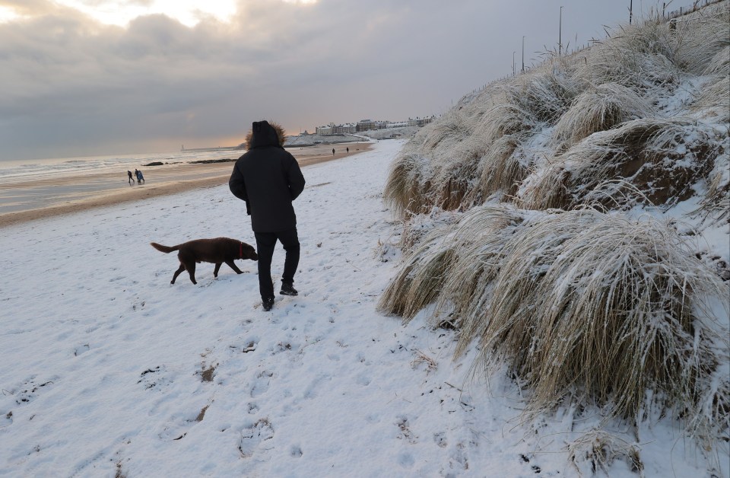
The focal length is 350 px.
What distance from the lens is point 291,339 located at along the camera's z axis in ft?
11.7

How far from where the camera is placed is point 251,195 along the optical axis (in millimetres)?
4020

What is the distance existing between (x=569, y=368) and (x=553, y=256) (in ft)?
2.26

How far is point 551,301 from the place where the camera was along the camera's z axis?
2.09 metres

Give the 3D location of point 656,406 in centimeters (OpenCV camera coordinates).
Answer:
(149, 86, 177)

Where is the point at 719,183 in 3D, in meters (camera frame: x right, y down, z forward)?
(2.30, -0.36, 2.24)

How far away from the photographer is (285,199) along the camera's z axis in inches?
160

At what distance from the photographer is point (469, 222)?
124 inches

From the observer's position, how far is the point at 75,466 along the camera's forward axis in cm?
237

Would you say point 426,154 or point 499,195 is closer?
point 499,195

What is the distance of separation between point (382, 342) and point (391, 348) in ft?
0.47

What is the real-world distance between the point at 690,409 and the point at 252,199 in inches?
155

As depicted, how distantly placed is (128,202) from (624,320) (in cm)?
2067

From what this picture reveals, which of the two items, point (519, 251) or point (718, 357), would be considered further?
point (519, 251)

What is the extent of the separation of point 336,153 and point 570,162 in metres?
47.2

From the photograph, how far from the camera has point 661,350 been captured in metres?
1.77

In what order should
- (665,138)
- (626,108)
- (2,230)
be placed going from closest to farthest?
(665,138) → (626,108) → (2,230)

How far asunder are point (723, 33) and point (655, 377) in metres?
4.79

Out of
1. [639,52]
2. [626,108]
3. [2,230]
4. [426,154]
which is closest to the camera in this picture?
[626,108]

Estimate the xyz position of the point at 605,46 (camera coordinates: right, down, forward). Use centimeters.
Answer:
(356, -284, 511)

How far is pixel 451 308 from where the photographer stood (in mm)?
3057

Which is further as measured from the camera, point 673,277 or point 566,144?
point 566,144

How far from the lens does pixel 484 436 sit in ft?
6.83
